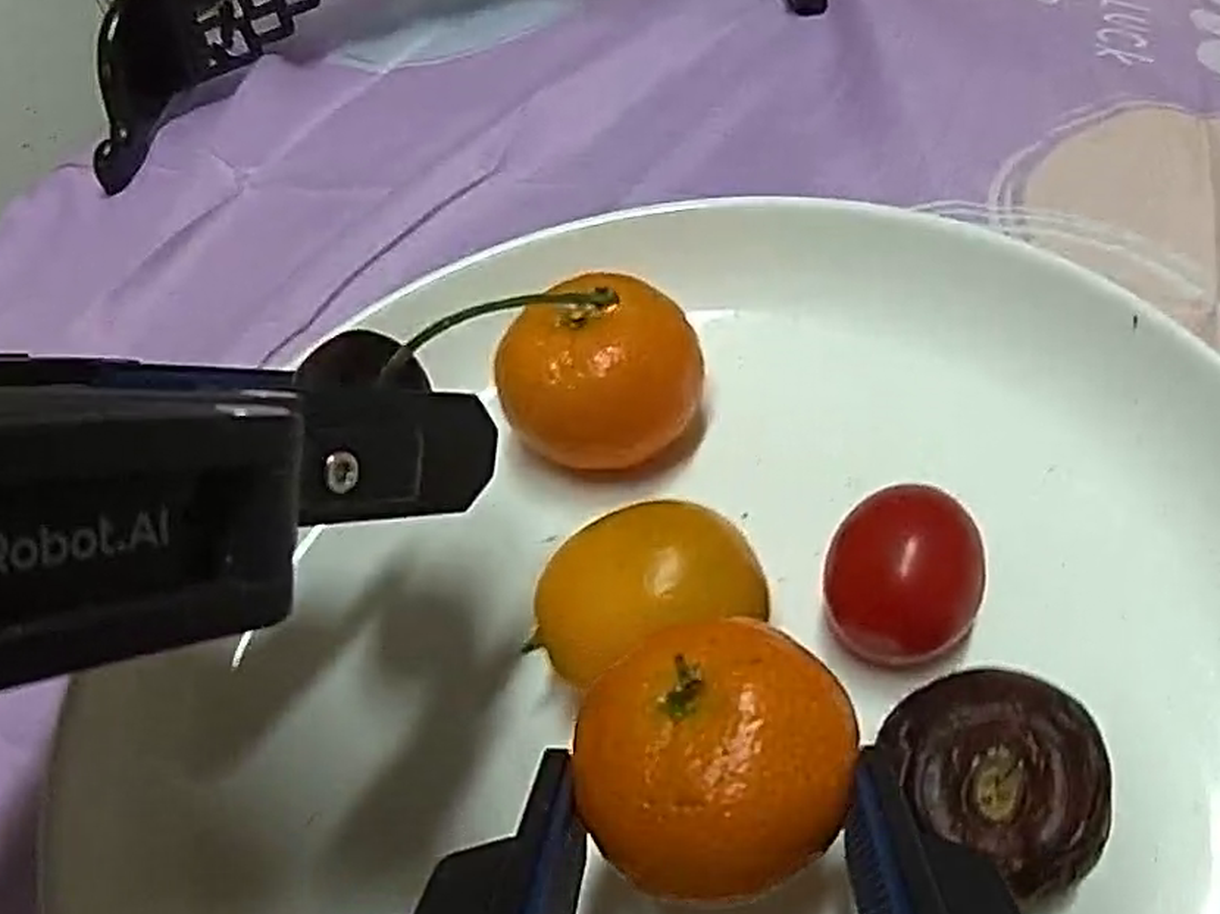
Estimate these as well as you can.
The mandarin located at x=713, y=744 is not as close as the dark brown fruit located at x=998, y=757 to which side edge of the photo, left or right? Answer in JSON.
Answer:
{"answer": "right"}
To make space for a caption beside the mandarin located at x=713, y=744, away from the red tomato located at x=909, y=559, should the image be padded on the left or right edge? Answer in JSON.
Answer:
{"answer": "left"}
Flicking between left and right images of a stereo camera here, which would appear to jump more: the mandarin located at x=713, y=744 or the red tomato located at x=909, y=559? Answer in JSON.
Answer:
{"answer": "the mandarin"}
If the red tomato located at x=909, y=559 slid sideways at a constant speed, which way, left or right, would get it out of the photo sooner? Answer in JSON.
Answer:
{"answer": "right"}
